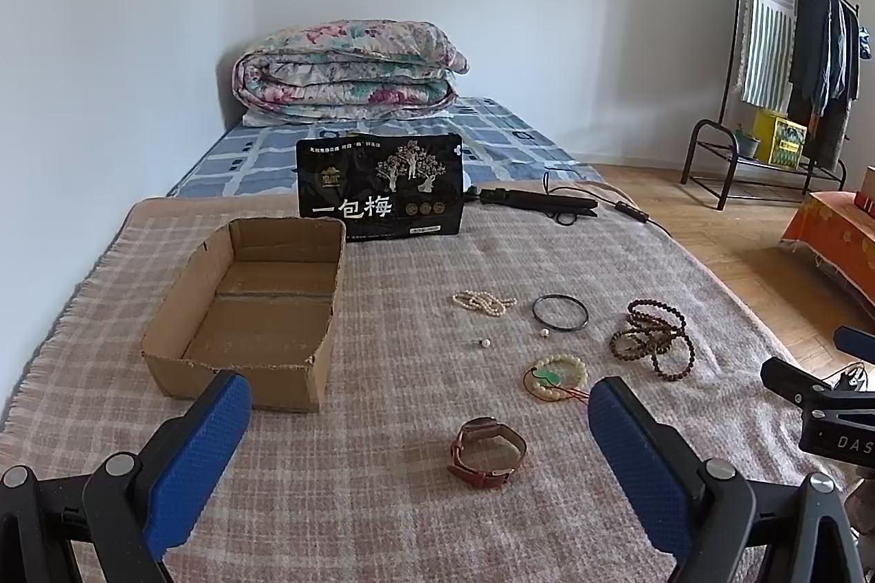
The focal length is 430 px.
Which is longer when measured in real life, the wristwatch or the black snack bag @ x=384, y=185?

The black snack bag

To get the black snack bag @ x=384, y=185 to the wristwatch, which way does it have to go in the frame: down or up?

Down

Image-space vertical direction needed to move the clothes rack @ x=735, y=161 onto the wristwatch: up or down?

Down

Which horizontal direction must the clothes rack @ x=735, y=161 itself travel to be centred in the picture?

Left

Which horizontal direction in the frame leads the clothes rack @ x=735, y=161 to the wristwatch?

Left

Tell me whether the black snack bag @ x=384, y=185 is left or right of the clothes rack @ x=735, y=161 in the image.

Left

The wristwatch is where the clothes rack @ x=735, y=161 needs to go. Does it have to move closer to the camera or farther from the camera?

Closer

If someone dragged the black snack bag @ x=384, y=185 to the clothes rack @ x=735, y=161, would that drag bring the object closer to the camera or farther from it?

Farther

